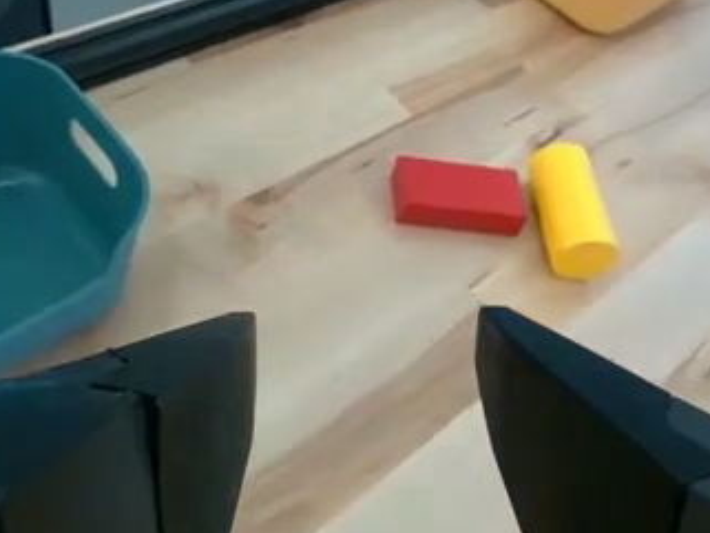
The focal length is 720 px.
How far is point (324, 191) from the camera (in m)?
0.34
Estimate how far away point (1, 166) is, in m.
0.30
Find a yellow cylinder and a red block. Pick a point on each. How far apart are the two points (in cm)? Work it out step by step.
Yellow cylinder: at (571, 208), depth ≈ 32.6 cm
Red block: at (458, 193), depth ≈ 33.5 cm
Offset across the image ≈ 5.0 cm
Depth offset = 33.5 - 32.6 = 0.9 cm
Distance = sqrt(offset across the image^2 + depth offset^2) = sqrt(5.0^2 + 0.9^2) = 5.1 cm
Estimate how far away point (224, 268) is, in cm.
30.3
